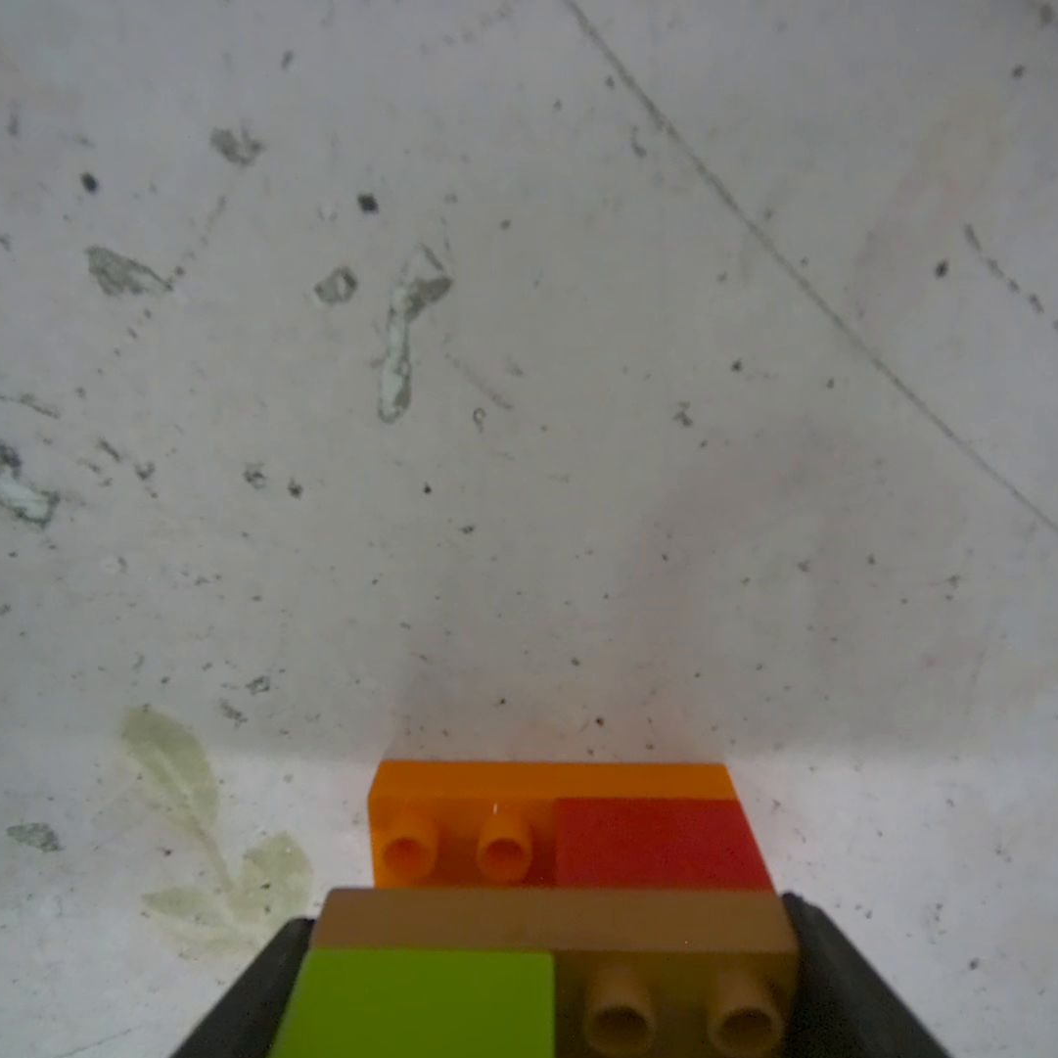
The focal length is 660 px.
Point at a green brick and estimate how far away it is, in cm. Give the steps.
Pixel: (411, 1034)
Edges: (277, 1035), (552, 1039)
Size in the image = √((552 - 277)² + (1039 - 1035)²) = 275 px
Real size ≈ 3.1 cm
Depth = focal length · real size / size in the image = 660 · 3.1 / 275 = 7.4 cm
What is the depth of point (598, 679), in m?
0.115
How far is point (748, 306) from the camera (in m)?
0.097
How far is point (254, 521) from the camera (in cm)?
10.7
